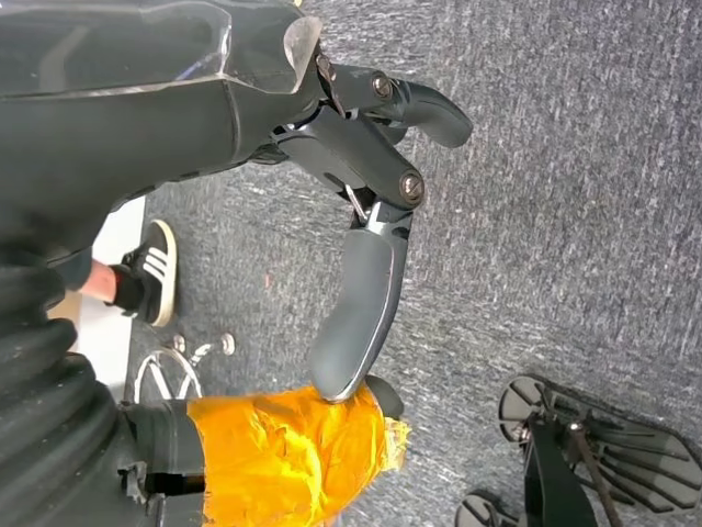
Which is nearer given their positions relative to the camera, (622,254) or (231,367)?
(622,254)

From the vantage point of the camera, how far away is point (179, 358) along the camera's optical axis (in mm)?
1080

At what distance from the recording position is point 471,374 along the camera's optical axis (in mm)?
582

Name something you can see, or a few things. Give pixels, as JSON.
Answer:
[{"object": "orange wrapping", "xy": [287, 455]}]

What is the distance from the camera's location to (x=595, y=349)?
1.583 ft

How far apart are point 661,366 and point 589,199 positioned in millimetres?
183

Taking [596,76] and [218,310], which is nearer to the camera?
[596,76]

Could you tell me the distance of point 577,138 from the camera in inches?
19.24

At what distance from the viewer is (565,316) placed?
19.80 inches

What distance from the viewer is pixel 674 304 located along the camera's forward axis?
43.2cm

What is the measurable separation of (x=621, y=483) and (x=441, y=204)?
1.213 ft

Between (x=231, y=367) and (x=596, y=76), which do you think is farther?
(x=231, y=367)

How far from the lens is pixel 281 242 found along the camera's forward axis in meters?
0.85

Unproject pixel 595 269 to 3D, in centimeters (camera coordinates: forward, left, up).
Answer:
(48.1, -25.9, -0.6)

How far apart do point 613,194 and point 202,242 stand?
0.80 meters

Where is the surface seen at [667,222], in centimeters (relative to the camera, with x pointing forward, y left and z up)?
(43.5, -30.9, 4.0)

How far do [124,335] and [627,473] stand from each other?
1.19m

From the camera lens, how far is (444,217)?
1.978ft
